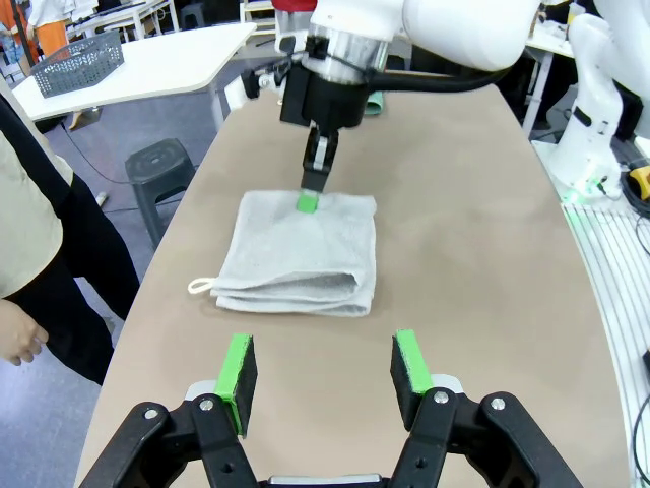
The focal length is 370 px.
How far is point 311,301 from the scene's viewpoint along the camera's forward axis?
0.414 m

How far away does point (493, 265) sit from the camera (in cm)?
43.6

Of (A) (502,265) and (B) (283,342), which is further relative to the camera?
(A) (502,265)

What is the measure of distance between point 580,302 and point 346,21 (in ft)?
1.406

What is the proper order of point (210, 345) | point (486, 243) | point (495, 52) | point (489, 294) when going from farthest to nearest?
point (486, 243)
point (489, 294)
point (210, 345)
point (495, 52)

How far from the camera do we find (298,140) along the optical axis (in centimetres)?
62.3

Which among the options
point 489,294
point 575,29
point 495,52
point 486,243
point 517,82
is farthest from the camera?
point 517,82

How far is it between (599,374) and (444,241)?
266mm

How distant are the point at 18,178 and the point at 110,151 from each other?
2227 mm

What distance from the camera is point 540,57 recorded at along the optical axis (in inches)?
61.15

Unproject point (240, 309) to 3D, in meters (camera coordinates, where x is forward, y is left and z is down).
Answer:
(0.409, 0.094, 0.066)

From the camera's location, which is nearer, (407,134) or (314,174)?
(314,174)

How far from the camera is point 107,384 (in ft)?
1.142

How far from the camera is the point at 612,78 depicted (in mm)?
536

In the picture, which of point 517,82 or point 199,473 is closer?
point 199,473

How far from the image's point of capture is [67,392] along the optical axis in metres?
1.182

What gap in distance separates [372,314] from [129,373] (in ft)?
0.926

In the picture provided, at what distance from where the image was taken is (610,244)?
2.065 feet

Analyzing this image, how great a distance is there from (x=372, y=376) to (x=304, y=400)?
0.236 feet

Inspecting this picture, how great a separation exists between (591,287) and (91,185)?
255.6 centimetres

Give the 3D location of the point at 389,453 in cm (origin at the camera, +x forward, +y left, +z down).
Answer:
(30.3, -6.1, 18.8)

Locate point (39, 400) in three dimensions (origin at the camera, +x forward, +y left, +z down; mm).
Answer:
(1145, 1217, 637)

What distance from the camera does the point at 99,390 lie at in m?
1.203
